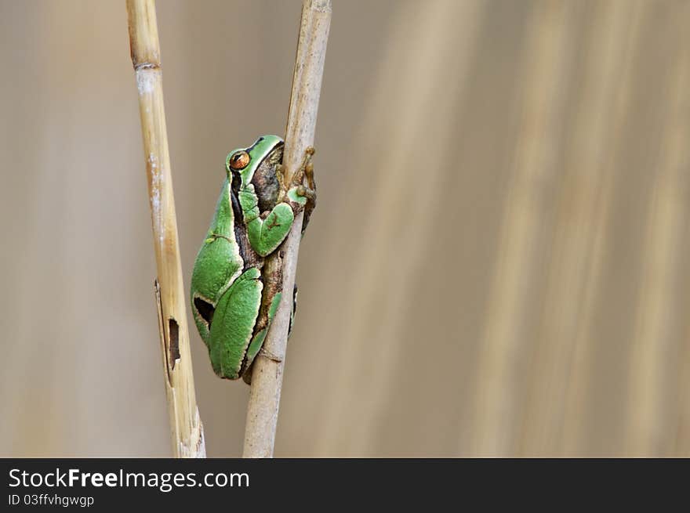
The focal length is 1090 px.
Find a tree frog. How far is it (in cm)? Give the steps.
Location: (247, 253)
Opposite edges: (219, 375), (275, 135)
Size in the image = √((275 − 219)² + (375 − 135)²) = 246 px
Physical size ≈ 4.1 cm
Distance from the camera = focal length × physical size / size in the image = 1090 × 4.1 / 246 = 18.2 cm
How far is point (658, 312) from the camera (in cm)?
21.5
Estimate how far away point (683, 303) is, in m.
0.214
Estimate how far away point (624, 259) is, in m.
0.224
